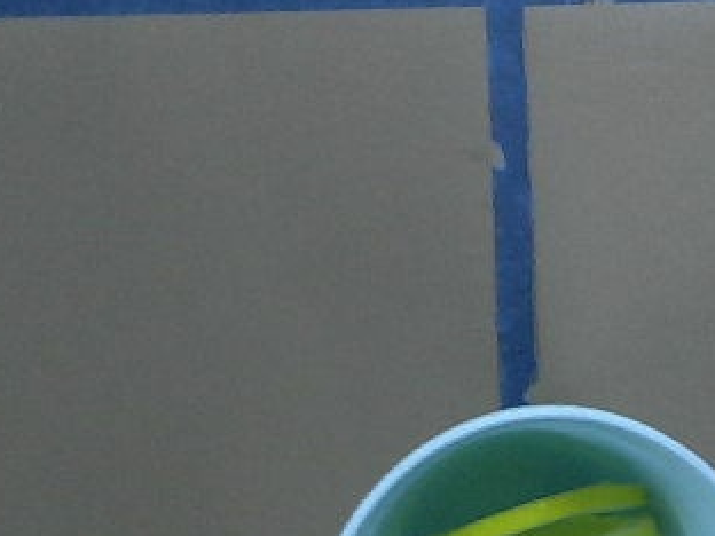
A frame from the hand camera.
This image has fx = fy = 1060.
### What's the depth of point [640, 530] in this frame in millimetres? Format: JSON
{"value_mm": 209}

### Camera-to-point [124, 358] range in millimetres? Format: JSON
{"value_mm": 264}

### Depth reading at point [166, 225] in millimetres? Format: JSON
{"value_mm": 266}

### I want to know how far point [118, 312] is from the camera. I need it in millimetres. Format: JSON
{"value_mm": 265}

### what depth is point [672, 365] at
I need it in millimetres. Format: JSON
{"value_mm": 252}

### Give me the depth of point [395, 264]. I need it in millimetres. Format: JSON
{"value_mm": 260}

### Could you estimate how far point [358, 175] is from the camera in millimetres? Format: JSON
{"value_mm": 263}

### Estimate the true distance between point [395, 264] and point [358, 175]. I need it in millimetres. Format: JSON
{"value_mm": 24}

